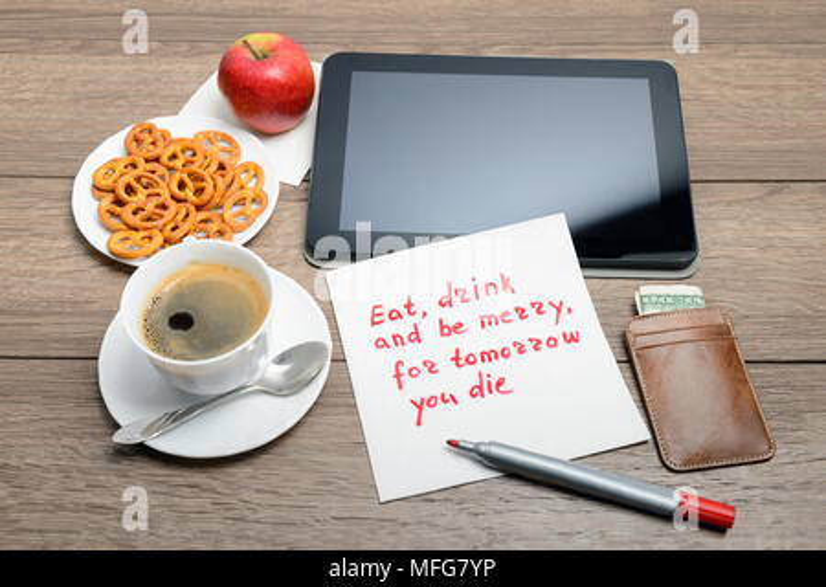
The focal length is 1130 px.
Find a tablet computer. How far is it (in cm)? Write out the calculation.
Position in the image: (502, 156)
Endpoints: (318, 145), (685, 167)
Size in the image = sqrt((685 - 318)**2 + (167 - 145)**2) = 368 px
Real size ~ 24.3 cm
Distance = focal length * real size / size in the image = 1130 * 24.3 / 368 = 74.6 cm
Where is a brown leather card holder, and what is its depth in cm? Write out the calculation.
Position in the image: (698, 389)
Endpoints: (659, 314), (733, 463)
Size in the image = sqrt((733 - 659)**2 + (463 - 314)**2) = 166 px
Real size ~ 9.6 cm
Distance = focal length * real size / size in the image = 1130 * 9.6 / 166 = 65.3 cm
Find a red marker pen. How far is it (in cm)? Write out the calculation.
Position in the image: (599, 485)
Endpoints: (448, 441), (731, 518)
Size in the image = sqrt((731 - 448)**2 + (518 - 441)**2) = 293 px
Real size ~ 16.3 cm
Distance = focal length * real size / size in the image = 1130 * 16.3 / 293 = 62.9 cm
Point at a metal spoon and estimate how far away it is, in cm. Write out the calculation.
Position in the image: (272, 382)
Endpoints: (114, 441), (327, 354)
Size in the image = sqrt((327 - 114)**2 + (441 - 354)**2) = 230 px
Real size ~ 13.3 cm
Distance = focal length * real size / size in the image = 1130 * 13.3 / 230 = 65.3 cm
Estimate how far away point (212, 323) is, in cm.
64.3
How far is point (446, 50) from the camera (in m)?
0.812
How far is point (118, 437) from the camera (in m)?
0.631
